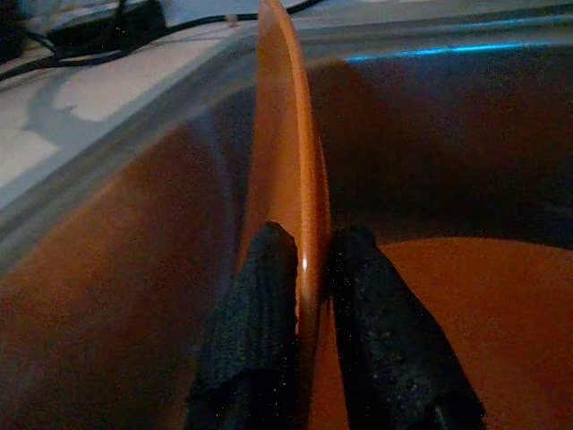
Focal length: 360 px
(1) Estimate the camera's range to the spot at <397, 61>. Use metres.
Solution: 0.234m
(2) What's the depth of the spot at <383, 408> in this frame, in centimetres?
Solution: 5.6cm
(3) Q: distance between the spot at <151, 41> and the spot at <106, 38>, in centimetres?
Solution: 5.4cm
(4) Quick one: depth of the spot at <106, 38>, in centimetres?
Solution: 38.4cm
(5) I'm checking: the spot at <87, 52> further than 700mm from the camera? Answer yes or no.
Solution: no
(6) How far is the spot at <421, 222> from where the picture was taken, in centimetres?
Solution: 30.5cm
